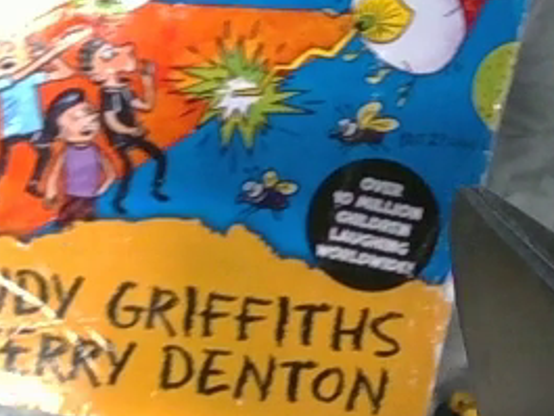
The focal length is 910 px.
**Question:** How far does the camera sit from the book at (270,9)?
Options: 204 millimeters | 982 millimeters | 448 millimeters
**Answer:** 204 millimeters

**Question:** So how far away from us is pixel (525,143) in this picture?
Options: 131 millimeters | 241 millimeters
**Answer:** 241 millimeters

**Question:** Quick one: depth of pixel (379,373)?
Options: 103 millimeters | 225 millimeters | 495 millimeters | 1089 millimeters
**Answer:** 225 millimeters

